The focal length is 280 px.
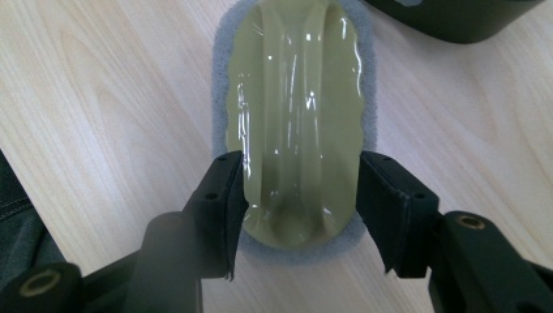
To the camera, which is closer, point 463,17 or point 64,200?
point 463,17

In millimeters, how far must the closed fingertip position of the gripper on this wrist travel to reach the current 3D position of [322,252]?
61

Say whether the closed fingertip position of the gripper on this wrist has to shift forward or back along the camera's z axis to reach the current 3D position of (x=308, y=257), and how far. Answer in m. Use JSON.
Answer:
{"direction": "forward", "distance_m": 0.040}

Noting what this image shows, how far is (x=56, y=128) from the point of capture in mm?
167

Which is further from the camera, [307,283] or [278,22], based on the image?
[307,283]

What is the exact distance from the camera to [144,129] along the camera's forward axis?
164 mm

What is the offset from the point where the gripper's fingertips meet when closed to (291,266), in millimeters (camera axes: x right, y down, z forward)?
(0, 55, 45)

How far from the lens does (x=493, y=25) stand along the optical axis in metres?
0.13

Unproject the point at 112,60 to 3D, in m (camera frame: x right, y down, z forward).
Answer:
(-0.096, -0.056, 0.165)

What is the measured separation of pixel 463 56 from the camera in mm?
151

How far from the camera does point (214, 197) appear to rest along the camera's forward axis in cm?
7.6

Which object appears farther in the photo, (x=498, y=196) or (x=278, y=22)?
(x=498, y=196)

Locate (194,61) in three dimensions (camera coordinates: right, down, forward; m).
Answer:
(-0.046, -0.054, 0.162)

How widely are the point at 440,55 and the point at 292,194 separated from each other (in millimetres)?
119

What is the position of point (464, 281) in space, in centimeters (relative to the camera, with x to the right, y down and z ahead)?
(3.7, 2.5, 5.5)

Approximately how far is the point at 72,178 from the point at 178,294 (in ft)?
0.51

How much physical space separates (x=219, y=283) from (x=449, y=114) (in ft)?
0.52

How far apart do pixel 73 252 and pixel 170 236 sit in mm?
142

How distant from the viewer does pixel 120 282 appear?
0.06 meters

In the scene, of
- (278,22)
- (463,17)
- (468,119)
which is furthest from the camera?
(468,119)

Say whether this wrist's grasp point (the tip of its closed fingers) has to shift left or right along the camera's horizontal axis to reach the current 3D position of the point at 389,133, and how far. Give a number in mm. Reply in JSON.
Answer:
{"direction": "right", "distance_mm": 53}

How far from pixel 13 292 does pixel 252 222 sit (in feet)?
0.23

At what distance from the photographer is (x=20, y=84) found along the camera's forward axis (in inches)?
6.63

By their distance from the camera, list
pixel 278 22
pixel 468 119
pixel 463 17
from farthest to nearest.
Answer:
1. pixel 468 119
2. pixel 463 17
3. pixel 278 22

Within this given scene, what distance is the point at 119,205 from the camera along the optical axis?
0.538 feet

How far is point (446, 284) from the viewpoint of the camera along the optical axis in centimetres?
6.5

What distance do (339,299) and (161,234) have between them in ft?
0.41
